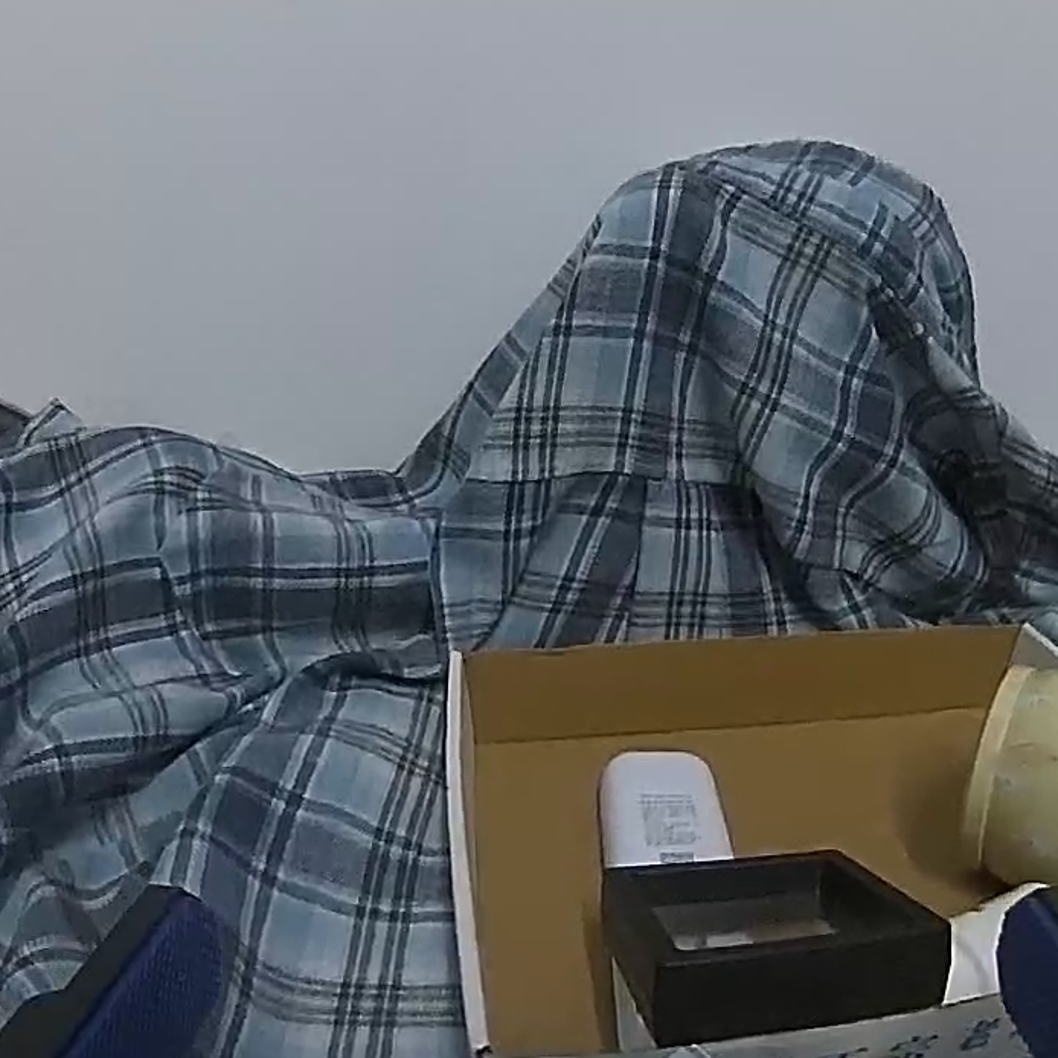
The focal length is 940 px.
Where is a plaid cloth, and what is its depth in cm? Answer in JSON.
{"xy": [2, 691], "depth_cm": 28.4}
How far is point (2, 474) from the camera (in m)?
0.332
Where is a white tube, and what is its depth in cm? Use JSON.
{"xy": [657, 802], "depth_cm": 29.9}
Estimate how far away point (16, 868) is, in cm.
23.7
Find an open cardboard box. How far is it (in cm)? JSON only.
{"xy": [522, 691], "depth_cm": 34.6}
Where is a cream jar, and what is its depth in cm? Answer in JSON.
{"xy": [1046, 795], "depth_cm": 24.9}
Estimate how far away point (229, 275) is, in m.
0.445
